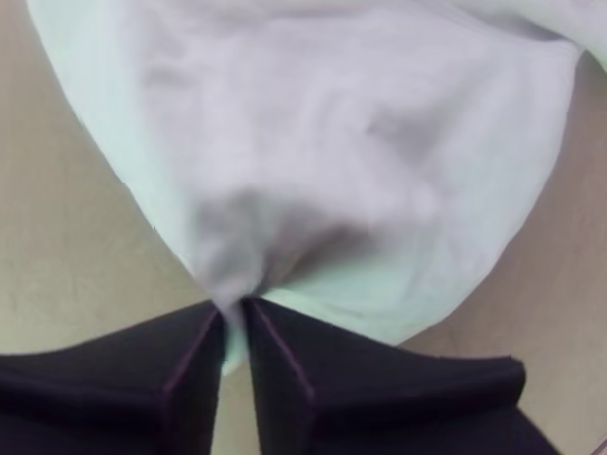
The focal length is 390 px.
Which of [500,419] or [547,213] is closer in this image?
[500,419]

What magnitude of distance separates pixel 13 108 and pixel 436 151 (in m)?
0.157

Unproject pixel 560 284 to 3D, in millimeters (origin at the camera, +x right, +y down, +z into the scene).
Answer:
(134, 30, 164)

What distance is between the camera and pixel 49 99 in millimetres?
112

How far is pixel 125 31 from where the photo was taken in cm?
10.5

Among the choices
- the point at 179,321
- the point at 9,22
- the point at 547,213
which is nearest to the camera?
the point at 179,321

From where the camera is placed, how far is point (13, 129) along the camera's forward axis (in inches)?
4.39

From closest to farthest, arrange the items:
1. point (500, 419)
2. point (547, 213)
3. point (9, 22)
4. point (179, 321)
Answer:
1. point (500, 419)
2. point (179, 321)
3. point (9, 22)
4. point (547, 213)

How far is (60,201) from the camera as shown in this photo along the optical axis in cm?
12.0

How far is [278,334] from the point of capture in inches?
2.85

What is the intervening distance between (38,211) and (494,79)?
7.15 inches

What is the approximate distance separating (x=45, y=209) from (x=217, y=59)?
84 millimetres

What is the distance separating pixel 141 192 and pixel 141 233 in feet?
0.052

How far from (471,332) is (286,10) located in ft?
0.497

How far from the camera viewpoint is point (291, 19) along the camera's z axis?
0.385ft

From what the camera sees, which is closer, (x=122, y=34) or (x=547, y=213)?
(x=122, y=34)

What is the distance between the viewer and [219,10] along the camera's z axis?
0.111 m

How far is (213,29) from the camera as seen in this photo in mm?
112

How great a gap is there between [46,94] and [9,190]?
41mm

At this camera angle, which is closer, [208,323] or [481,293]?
[208,323]

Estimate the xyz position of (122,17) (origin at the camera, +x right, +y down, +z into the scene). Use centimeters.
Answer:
(-5.8, -7.1, 10.4)

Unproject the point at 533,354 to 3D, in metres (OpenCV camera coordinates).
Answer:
(0.125, 0.067, 0.170)

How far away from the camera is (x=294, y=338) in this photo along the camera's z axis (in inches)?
2.76
